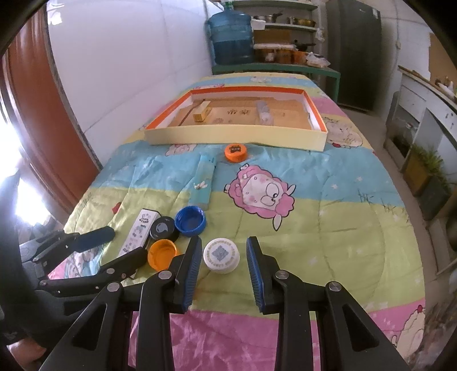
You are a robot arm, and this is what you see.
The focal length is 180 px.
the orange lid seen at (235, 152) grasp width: 3.0 centimetres
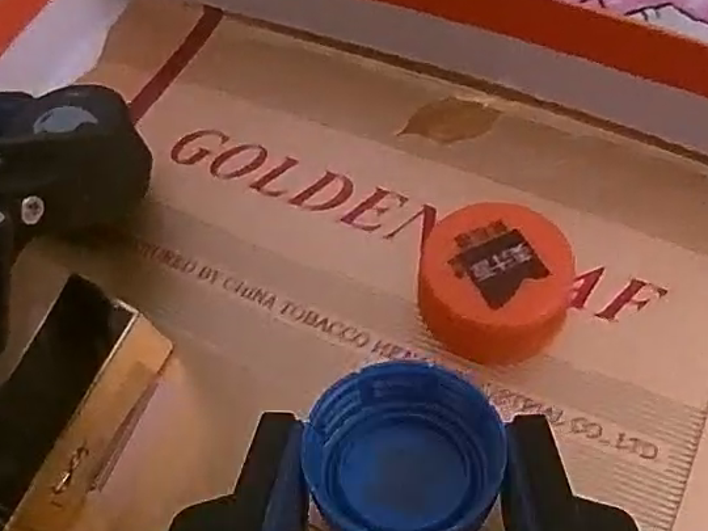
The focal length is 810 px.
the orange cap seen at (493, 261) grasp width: 2.8 centimetres
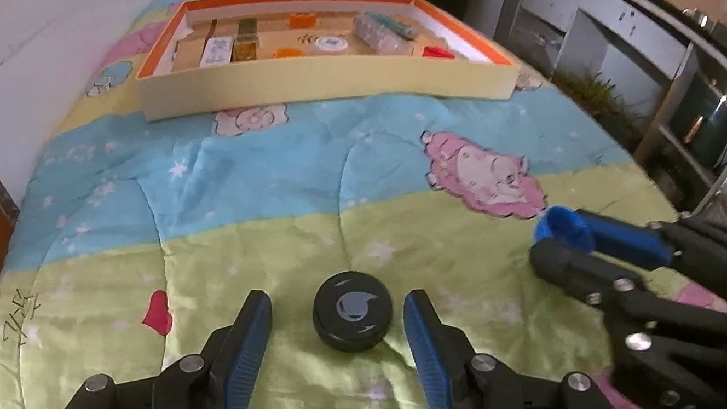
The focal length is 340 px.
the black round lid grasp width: 2.8 centimetres
